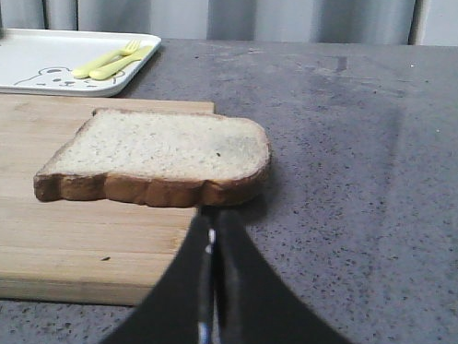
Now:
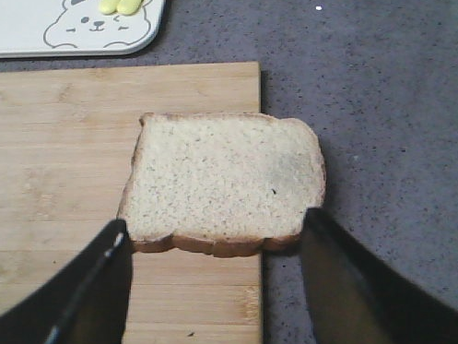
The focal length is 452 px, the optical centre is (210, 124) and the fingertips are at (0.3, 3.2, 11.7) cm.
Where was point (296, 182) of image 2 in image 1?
[241, 151]
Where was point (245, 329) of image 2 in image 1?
[170, 257]
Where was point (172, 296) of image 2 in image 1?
[92, 231]
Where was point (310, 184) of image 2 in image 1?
[254, 153]
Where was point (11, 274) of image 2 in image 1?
out of view
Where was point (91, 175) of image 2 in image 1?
[29, 151]
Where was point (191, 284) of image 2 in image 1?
[116, 223]
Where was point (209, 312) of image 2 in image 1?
[132, 243]
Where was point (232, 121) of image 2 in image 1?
[184, 116]
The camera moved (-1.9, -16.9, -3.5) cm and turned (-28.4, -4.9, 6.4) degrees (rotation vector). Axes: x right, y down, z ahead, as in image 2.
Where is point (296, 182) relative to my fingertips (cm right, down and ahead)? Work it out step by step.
In image 1: (241, 151)
Lens distortion: small
Corrected for the turn = (241, 151) rotated by (28.4, 4.9, -6.4) degrees = (276, -94)
Parallax in y = -94 − 182 = -276 px
Pixels from centre = -94 − 124 = -218 px
Depth = (focal length × move down − pixels from centre × move ahead) / parallax = (452 × (-16.9) − (-218) × (-3.5)) / (-276) = (-7638.8 − 763) / (-276) = -8401.8 / (-276) = 30.4 cm
Right of the camera = (x − centre x) × depth / focal length = (296 − 210) × 30.4 / 452 = 5.8 cm
Down from the camera = (y − centre y) × depth / focal length = (182 − 124) × 30.4 / 452 = 3.9 cm
Offset = (right, down, depth) − fingertips = (5.8, 3.9, 30.4) − (0.3, 3.2, 11.7) = (5.5, 0.7, 18.7) cm
If I closed now, would that point be between the fingertips? no
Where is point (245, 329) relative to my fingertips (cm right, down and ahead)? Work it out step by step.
In image 1: (170, 257)
Lens distortion: small
Corrected for the turn = (170, 257) rotated by (28.4, 4.9, -6.4) degrees = (212, 30)
Parallax in y = 30 − 329 = -299 px
Pixels from centre = 30 − 124 = -94 px
Depth = (focal length × move down − pixels from centre × move ahead) / parallax = (452 × (-16.9) − (-94) × (-3.5)) / (-299) = (-7638.8 − 329) / (-299) = -7967.8 / (-299) = 26.6 cm
Right of the camera = (x − centre x) × depth / focal length = (245 − 210) × 26.6 / 452 = 2.1 cm
Down from the camera = (y − centre y) × depth / focal length = (329 − 124) × 26.6 / 452 = 12.1 cm
Offset = (right, down, depth) − fingertips = (2.1, 12.1, 26.6) − (0.3, 3.2, 11.7) = (1.8, 8.9, 14.9) cm
If I closed now, would that point be between the fingertips? no
